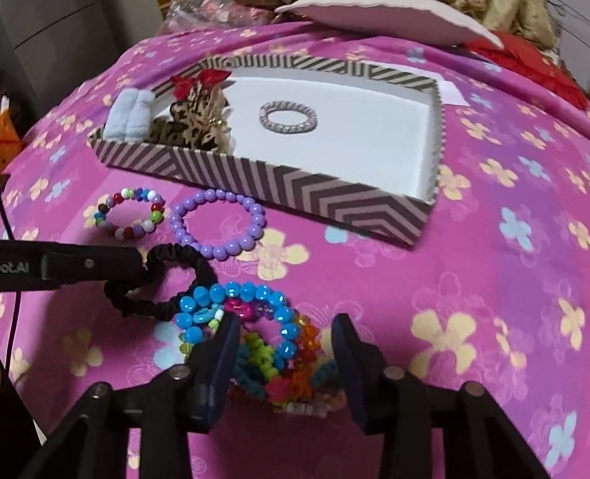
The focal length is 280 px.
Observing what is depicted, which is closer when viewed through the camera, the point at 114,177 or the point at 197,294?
the point at 197,294

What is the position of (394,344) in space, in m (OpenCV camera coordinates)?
(0.055, 0.057, 0.137)

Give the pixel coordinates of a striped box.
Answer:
[295, 183]

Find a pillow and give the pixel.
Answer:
(385, 12)

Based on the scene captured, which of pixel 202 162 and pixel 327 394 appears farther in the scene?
pixel 202 162

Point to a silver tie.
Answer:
[288,117]

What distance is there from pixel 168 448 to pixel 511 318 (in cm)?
19.2

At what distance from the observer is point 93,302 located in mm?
162

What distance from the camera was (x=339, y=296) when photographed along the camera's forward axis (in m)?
0.156

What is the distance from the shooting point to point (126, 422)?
0.056 meters

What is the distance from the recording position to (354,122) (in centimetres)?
25.3

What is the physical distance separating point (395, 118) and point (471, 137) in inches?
3.55

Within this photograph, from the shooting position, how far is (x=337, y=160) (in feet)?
0.721

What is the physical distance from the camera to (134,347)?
0.469ft

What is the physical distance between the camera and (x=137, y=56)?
0.564m

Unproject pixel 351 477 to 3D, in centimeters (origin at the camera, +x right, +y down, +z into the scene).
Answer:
(3.0, 11.7, 9.7)

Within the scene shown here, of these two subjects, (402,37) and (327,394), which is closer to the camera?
(327,394)

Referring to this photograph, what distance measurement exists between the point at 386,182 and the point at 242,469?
21.1 centimetres

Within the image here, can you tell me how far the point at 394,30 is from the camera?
40.3 cm

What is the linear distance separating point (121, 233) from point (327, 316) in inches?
6.61
